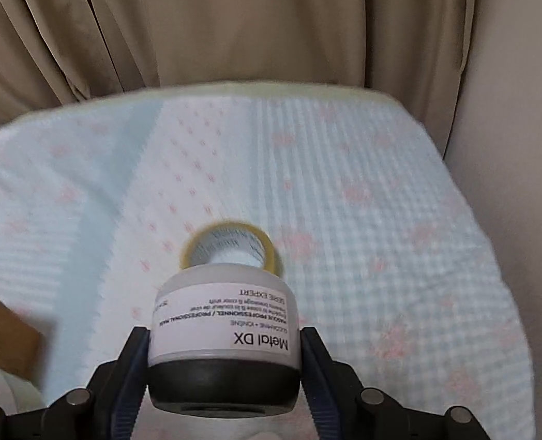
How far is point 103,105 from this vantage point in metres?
0.585

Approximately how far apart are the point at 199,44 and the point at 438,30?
0.512 metres

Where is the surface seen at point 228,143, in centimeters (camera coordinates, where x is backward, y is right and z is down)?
(-46.5, -6.1, -11.5)

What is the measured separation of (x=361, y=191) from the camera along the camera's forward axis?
0.398 m

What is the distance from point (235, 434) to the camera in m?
0.215

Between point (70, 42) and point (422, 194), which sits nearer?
point (422, 194)

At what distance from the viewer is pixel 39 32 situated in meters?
0.519

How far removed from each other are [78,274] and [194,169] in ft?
0.687

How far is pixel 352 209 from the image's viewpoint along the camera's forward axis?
37.7cm

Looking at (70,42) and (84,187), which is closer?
(84,187)

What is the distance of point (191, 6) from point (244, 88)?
217 mm

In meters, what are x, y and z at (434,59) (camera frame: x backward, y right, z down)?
(-0.562, 0.368, -0.355)

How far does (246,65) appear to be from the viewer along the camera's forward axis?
2.054 ft

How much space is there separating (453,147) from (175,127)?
601 mm

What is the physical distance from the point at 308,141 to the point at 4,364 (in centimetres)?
48.1

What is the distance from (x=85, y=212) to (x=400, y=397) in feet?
1.428

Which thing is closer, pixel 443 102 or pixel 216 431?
pixel 216 431

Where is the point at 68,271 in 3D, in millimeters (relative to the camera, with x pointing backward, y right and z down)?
(-320, -242, 58)

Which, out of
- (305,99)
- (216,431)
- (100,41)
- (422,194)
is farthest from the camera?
(100,41)

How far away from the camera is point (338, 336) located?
0.899ft

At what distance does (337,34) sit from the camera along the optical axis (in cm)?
58.1

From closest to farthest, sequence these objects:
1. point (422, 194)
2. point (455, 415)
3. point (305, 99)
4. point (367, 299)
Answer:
point (455, 415) < point (367, 299) < point (422, 194) < point (305, 99)

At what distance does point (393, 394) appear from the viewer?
0.233m
